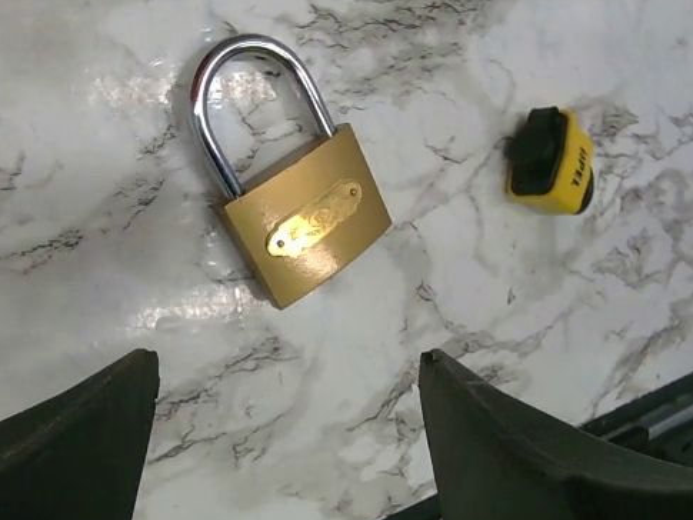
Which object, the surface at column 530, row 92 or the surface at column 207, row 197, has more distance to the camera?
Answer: It's the surface at column 530, row 92.
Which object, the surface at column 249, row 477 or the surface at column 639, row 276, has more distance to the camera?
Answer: It's the surface at column 639, row 276.
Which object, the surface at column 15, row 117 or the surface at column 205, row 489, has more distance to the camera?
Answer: It's the surface at column 205, row 489.
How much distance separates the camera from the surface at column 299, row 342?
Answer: I'd estimate 25.2 cm.
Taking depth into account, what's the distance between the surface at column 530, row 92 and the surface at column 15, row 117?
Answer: Straight line: 25.5 cm.
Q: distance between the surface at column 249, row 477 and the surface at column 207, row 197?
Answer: ~12.7 cm
